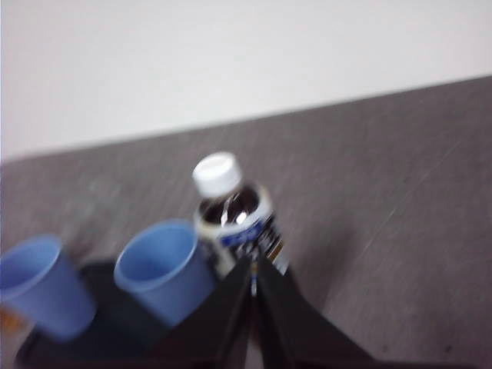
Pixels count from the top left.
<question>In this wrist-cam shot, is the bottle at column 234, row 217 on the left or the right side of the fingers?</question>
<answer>left</answer>
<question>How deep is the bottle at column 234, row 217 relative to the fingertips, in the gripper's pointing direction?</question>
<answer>4.5 in</answer>
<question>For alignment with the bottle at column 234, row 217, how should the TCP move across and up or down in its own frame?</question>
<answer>left: 0.5 in, down: 1.5 in</answer>
